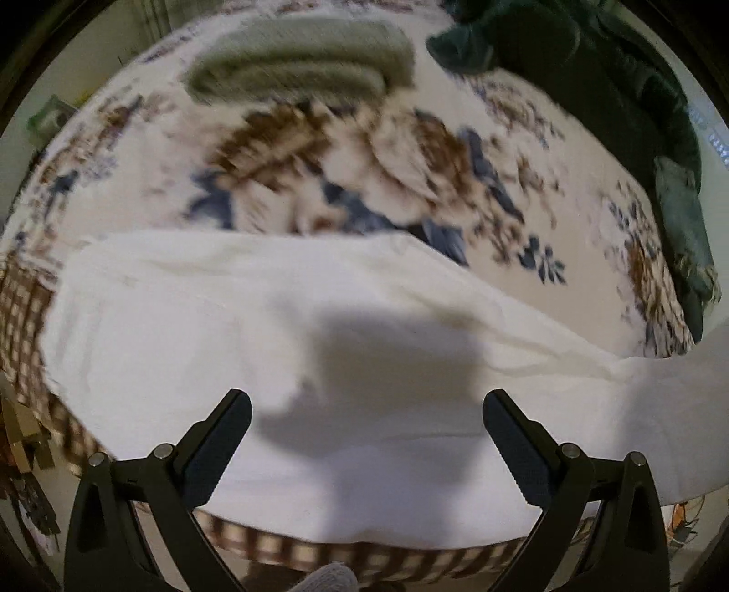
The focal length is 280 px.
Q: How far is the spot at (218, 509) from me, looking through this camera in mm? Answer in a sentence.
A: Relative to the camera, the spot at (218, 509) sits at a depth of 148 mm.
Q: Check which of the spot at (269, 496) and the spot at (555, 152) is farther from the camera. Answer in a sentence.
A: Of the spot at (269, 496) and the spot at (555, 152), the one with the larger depth is the spot at (555, 152).
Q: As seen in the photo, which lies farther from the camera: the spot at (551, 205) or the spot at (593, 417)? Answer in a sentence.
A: Of the spot at (551, 205) and the spot at (593, 417), the more remote from the camera is the spot at (551, 205).
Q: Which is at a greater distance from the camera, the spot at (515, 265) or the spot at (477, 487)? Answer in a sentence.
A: Of the spot at (515, 265) and the spot at (477, 487), the one sitting further away is the spot at (515, 265).
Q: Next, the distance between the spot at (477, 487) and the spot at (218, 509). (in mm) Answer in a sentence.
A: A string stretched from the spot at (477, 487) to the spot at (218, 509) would measure 203 mm.
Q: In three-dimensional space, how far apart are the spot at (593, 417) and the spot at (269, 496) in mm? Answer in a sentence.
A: The actual distance between the spot at (593, 417) and the spot at (269, 496) is close to 309 mm.
